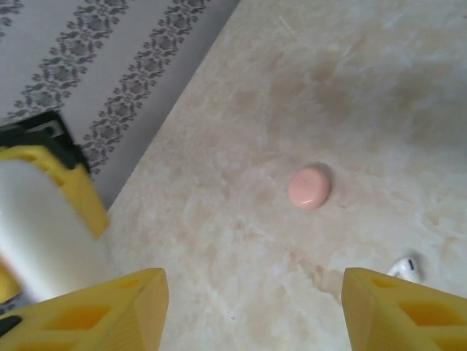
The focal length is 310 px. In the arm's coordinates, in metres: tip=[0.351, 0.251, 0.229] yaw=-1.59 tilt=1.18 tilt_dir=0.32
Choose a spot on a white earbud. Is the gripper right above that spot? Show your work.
White earbud: pixel (405, 268)
Spot straight below the gripper: (432, 340)
Gap right in the image: about -0.002 m
Gap up in the image: about 0.051 m
Image right, in the arm's axes = (cos(yaw), sin(yaw)) = (cos(-1.59), sin(-1.59)) = (-0.019, -1.000)
Image up, in the arm's axes = (-sin(yaw), cos(yaw)) = (1.000, -0.019)
Move = gap right * image right + gap up * image up = -0.002 * (-0.019, -1.000) + 0.051 * (1.000, -0.019) = (0.051, 0.001) m
New position = tip + move = (0.351, 0.251) + (0.051, 0.001) = (0.402, 0.252) m
Length of the move = sqrt(0.051^2 + 0.001^2) = 0.051 m
Lined up (within 0.02 m)? 0.051 >= 0.02, so no
